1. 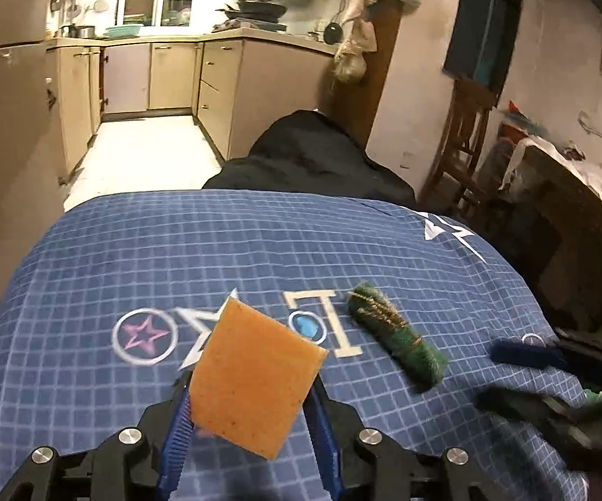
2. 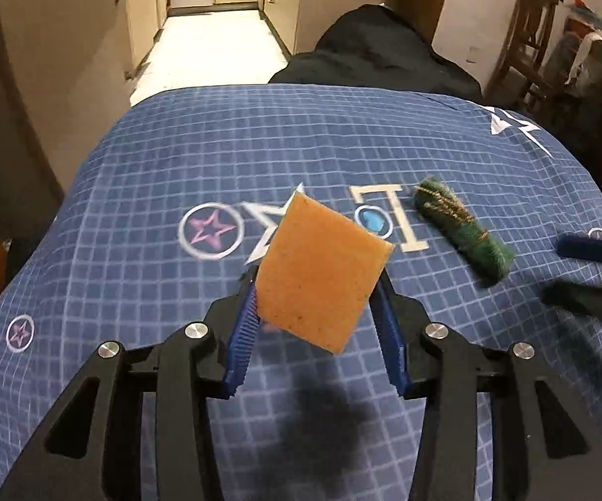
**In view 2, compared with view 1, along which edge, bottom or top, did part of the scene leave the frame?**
top

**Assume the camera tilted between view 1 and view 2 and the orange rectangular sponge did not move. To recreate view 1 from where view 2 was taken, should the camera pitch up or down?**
up

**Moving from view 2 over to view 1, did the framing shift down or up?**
up

